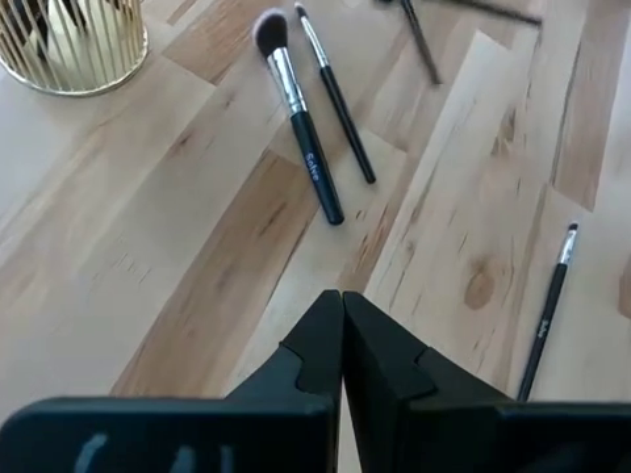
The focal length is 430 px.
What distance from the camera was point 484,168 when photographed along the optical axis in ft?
0.954

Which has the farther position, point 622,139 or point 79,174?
point 622,139

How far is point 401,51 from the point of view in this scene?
1.002 ft

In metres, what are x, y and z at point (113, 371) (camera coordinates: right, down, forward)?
(-0.091, 0.061, 0.189)

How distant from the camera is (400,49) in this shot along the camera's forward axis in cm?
30.5

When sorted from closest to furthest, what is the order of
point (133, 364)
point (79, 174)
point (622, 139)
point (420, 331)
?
point (133, 364) → point (79, 174) → point (420, 331) → point (622, 139)

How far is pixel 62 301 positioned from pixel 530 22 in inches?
15.63

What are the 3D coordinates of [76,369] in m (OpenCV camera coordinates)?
(-0.106, 0.059, 0.185)

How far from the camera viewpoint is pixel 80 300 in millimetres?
195

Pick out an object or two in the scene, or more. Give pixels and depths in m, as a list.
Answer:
- cup (62,47): 0.209 m

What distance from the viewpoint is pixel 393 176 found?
0.267 m

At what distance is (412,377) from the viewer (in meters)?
0.064

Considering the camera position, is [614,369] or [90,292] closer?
[90,292]

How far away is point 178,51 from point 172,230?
11.4cm

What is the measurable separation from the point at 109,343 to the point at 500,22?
14.32 inches

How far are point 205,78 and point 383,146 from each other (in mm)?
116

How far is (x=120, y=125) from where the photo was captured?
22.8cm

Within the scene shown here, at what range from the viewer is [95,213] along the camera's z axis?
0.209 metres
